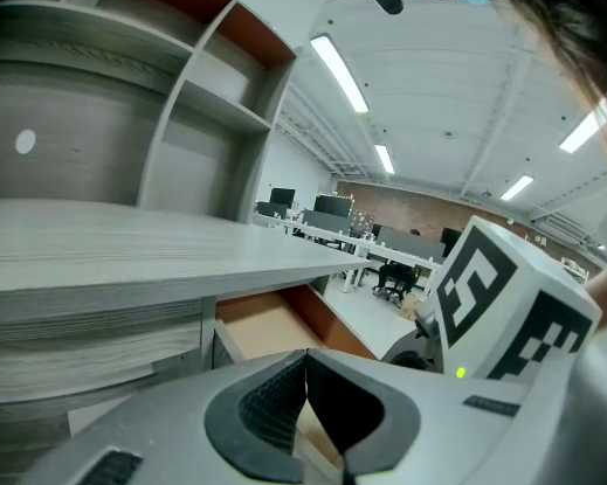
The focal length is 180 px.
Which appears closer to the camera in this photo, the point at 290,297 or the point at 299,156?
the point at 290,297

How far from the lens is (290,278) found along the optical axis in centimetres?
12.5

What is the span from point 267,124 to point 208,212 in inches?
11.55

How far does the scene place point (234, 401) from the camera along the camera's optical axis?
1.77 inches

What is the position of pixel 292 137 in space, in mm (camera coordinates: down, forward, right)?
(-2449, 3842, -234)

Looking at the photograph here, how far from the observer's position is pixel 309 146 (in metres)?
3.966

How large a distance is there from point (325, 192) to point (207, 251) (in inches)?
216.93

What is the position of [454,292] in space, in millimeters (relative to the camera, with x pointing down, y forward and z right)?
(27, 81, 87)

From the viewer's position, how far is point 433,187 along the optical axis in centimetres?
406.7

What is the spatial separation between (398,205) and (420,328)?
5190mm

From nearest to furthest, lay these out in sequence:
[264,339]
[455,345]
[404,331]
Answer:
[455,345], [264,339], [404,331]

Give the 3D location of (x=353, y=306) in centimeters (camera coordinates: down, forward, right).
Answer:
(76.6, 198.6, 60.9)

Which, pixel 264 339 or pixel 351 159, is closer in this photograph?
pixel 264 339

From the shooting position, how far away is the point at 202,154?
0.430 m

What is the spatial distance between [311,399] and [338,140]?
4198 mm

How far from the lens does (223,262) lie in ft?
0.316

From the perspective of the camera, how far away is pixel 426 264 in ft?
5.831

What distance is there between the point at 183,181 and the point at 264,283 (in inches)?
18.16

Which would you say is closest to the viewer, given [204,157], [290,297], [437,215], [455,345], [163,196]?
[455,345]

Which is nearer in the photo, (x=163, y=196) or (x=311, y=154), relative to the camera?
(x=163, y=196)

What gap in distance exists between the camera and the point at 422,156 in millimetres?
3164

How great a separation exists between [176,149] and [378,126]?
139.04 inches

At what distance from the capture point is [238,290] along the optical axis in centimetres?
8.8
